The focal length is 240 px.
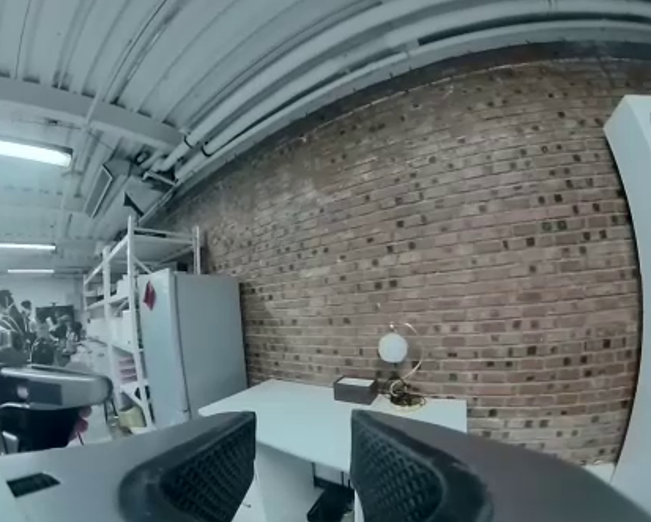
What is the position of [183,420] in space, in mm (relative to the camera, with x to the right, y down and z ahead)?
(-813, 904, 1048)

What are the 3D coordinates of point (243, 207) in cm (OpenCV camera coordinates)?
(-62.8, -42.6, 178.6)

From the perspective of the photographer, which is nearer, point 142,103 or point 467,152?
point 467,152

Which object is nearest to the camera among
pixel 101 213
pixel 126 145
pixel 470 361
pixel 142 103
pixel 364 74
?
pixel 470 361

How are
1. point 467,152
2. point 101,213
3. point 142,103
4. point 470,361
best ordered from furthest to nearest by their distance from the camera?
1. point 101,213
2. point 142,103
3. point 467,152
4. point 470,361

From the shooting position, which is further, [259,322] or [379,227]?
[259,322]

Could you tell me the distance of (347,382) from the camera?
1.12m

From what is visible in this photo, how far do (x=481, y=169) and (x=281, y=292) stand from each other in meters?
1.31

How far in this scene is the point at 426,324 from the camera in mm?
1077

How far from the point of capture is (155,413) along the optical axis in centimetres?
121.9

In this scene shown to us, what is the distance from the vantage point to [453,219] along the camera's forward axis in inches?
42.25

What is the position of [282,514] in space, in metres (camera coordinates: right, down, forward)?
(-0.198, 1.315, 0.825)

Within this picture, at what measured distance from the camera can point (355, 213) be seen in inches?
52.17

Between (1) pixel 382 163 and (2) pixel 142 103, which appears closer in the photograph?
(1) pixel 382 163

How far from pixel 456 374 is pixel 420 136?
120.3cm

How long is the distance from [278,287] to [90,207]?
273.6cm

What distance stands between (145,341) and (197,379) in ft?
1.58

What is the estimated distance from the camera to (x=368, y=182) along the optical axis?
1.31m

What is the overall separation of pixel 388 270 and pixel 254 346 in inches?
42.36

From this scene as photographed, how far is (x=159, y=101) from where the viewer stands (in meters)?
1.51

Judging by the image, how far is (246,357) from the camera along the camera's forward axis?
1623 mm

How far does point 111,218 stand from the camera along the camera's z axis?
256.0cm

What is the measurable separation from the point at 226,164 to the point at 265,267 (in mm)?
1074
